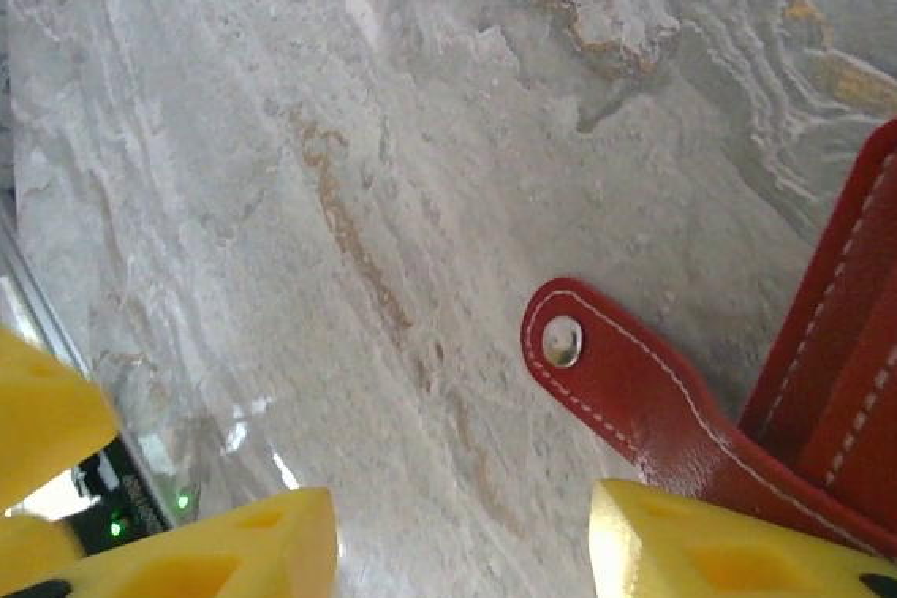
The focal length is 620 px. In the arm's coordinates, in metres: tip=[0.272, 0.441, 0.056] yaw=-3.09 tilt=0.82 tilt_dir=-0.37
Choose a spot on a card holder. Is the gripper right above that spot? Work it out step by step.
Card holder: pixel (881, 358)
Where the gripper would land: (596, 440)
Error right in the picture ≈ 0.047 m
Error up in the picture ≈ 0.028 m
Picture right, in the arm's axes = (cos(yaw), sin(yaw)) = (cos(-3.09), sin(-3.09)) = (-0.999, -0.052)
Picture up, in the arm's axes = (-sin(yaw), cos(yaw)) = (0.052, -0.999)
Move = error right × picture right + error up × picture up = 0.047 × (-0.999, -0.052) + 0.028 × (0.052, -0.999) = (-0.045, -0.030) m
Goal = tip + move = (0.272, 0.441) + (-0.045, -0.030) = (0.227, 0.411) m
Distance to move = √((-0.045)² + (-0.030)²) = 0.054 m
Lined up (within 0.02 m)? 0.054 ≥ 0.02, so no
